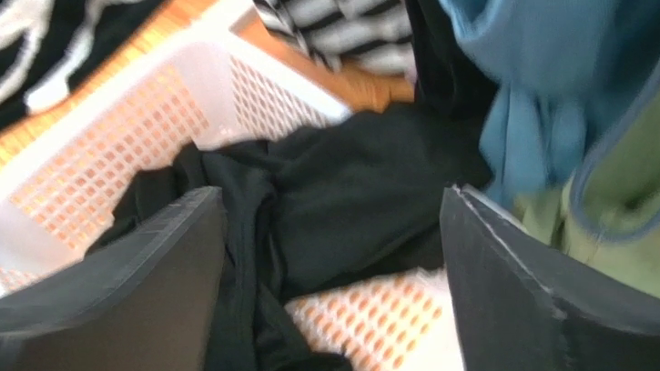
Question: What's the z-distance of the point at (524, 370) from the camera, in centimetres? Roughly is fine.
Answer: 9 cm

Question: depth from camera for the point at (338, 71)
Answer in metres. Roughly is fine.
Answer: 0.58 m

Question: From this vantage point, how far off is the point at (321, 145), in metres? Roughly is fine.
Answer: 0.44 m

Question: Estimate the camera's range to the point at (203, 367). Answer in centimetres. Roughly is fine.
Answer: 43 cm

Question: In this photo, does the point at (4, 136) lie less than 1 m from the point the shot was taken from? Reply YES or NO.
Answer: YES

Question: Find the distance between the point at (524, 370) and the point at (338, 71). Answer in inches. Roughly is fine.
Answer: 20 in

